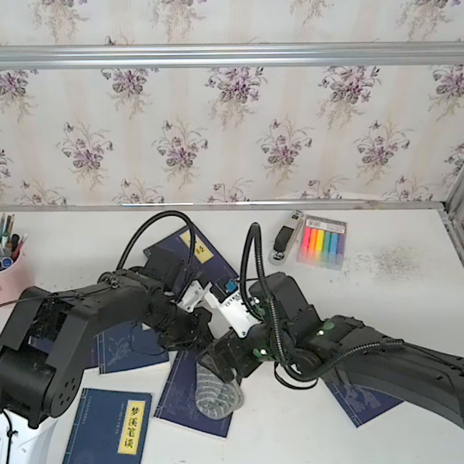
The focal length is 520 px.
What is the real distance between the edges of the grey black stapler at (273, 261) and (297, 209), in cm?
13.5
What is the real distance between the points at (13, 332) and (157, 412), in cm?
39.0
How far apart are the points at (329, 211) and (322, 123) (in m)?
0.226
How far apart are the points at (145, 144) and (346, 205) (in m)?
0.511
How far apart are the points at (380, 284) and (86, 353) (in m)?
0.732
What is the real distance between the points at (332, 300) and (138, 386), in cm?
44.6
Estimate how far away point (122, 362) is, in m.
0.967
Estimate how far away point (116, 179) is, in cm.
122.6
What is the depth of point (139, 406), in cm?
91.0
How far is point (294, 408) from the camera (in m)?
0.920
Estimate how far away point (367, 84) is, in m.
1.067
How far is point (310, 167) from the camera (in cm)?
122.2
